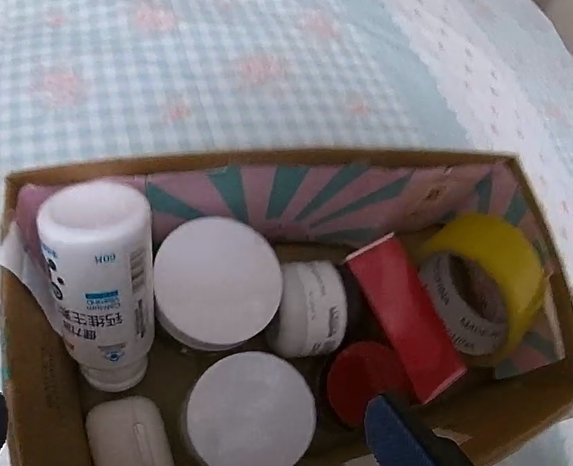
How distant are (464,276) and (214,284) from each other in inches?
6.47

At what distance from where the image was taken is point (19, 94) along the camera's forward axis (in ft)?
0.92

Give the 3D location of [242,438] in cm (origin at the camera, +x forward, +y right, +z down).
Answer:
(19.2, -1.8, 10.1)

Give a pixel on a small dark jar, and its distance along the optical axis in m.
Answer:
[309, 306], 0.223 m

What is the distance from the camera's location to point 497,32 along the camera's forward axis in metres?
0.54

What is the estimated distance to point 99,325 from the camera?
168 millimetres

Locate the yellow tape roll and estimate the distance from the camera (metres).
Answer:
(485, 278), 0.242 metres

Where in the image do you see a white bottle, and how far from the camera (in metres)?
(98, 282), 0.157 metres

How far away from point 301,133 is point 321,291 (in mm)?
157

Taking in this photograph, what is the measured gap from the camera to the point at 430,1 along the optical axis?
510 mm

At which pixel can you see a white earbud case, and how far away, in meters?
(130, 449), 0.194 meters

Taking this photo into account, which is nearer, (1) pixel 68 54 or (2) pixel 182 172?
(2) pixel 182 172

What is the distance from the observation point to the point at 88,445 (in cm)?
19.2

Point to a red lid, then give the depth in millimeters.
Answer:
(361, 383), 231 millimeters

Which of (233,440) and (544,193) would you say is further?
(544,193)

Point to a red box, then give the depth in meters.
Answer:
[403, 318], 0.251 meters

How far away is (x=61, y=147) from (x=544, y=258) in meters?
0.35

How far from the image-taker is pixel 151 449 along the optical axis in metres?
0.20

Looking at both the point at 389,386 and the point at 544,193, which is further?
the point at 544,193

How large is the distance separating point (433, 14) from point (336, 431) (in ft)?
1.68

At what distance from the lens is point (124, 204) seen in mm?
167

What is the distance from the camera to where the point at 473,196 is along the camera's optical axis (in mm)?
303

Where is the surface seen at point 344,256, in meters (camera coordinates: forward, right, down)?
(0.298, 0.041, 0.015)
